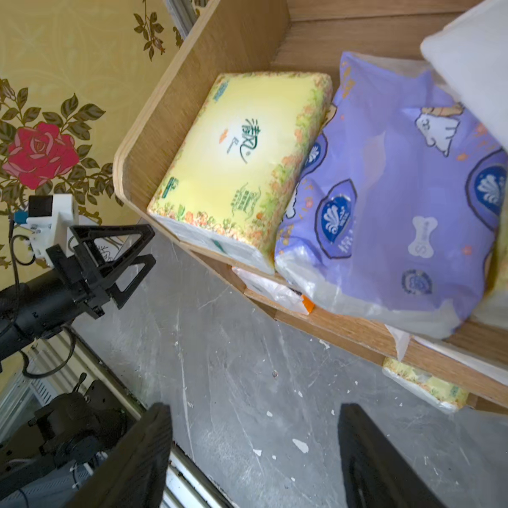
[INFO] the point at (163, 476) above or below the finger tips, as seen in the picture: Below
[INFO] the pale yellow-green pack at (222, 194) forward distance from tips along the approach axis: 0.109 metres
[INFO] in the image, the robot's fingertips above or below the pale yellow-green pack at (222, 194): Below
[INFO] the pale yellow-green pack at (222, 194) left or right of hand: Left
